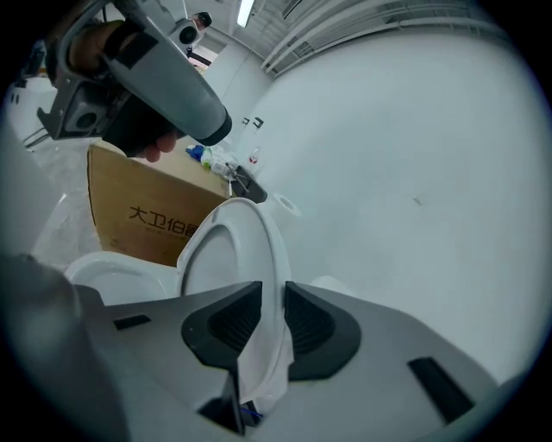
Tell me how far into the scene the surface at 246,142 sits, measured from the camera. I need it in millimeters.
1686 mm

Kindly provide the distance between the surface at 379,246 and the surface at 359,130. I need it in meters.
0.442 m

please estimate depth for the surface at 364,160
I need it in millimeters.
366 mm

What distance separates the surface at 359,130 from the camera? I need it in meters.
0.404 m

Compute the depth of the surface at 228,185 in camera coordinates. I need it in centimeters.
60.8 cm

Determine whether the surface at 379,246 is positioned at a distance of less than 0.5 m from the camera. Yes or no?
yes

